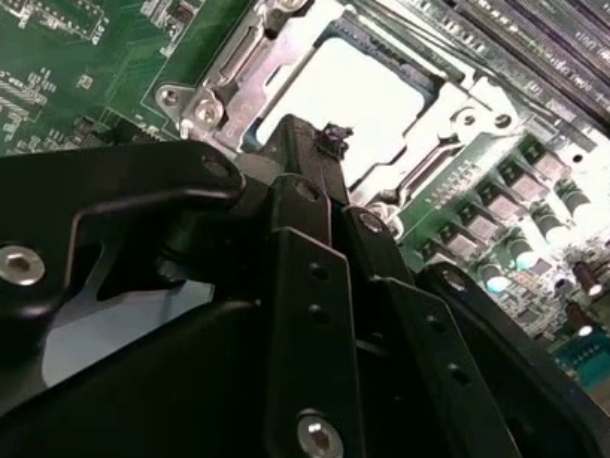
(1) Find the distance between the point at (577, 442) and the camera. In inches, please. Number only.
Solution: 3.6
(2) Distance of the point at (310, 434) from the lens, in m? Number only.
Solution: 0.065
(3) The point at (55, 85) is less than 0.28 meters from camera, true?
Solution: yes
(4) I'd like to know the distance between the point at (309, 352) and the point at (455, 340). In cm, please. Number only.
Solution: 3.0
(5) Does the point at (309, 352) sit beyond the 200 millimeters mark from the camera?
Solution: no
